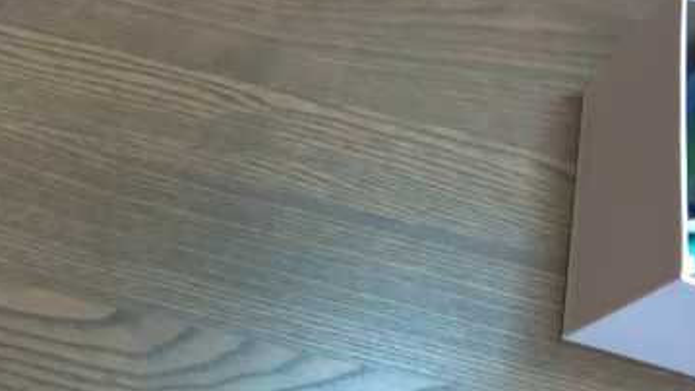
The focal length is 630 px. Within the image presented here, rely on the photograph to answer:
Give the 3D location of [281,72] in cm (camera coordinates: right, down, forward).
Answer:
(-4.3, -7.8, 41.0)

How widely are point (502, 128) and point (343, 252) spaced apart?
0.143 meters

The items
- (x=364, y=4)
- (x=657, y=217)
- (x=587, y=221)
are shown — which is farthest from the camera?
(x=364, y=4)

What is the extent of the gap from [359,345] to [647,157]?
0.577 ft

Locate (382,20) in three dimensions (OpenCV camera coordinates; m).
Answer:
(0.023, -0.120, 0.447)

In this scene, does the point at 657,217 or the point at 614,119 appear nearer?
the point at 657,217

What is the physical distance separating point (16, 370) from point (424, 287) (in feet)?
0.719

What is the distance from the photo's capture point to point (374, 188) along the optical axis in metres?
0.382

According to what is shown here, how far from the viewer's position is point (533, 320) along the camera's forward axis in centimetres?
36.1

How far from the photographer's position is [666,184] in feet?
1.001

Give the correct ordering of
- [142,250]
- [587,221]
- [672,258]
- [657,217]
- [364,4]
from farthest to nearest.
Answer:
1. [364,4]
2. [587,221]
3. [142,250]
4. [657,217]
5. [672,258]

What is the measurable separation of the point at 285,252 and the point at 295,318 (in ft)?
0.127

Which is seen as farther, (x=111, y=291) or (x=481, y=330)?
(x=481, y=330)

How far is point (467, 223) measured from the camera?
0.383 metres

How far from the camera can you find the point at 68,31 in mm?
394

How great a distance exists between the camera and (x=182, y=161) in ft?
1.200

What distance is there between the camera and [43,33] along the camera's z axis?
38.9cm

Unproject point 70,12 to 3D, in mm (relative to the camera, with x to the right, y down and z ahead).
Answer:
(-178, -117, 401)

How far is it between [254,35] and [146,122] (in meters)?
0.097

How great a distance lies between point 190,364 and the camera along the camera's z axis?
0.311 meters

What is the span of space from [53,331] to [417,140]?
0.240m

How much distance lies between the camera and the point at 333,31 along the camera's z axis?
0.434 metres

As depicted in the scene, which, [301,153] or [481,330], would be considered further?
[301,153]
